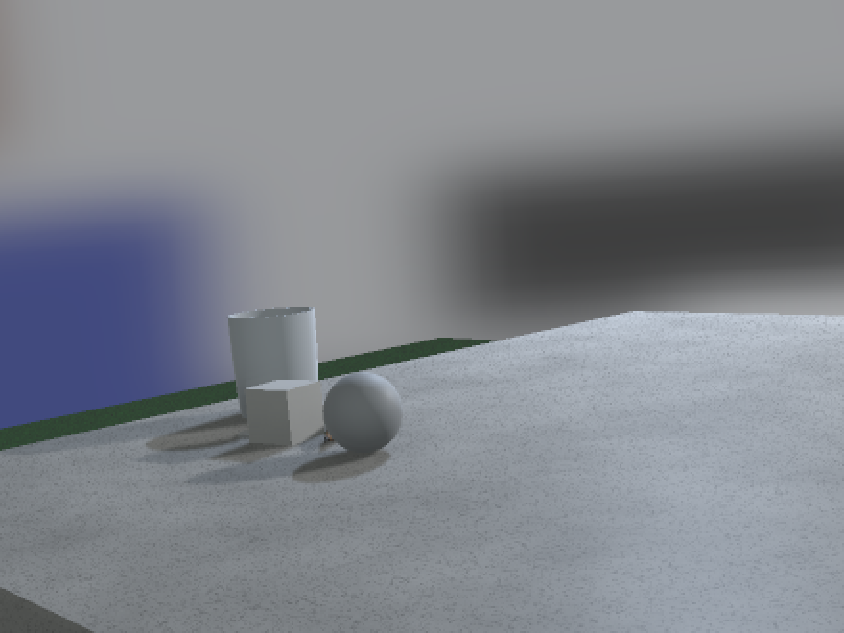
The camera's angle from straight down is 84°.
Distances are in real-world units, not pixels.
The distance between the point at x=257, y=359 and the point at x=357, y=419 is 0.15 m.
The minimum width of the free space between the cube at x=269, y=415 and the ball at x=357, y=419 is 0.03 m.
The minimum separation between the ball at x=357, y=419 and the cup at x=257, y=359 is 0.10 m.
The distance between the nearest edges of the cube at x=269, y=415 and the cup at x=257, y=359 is 0.04 m.
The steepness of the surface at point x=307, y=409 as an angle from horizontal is 90°.
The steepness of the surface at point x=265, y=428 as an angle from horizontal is 90°.
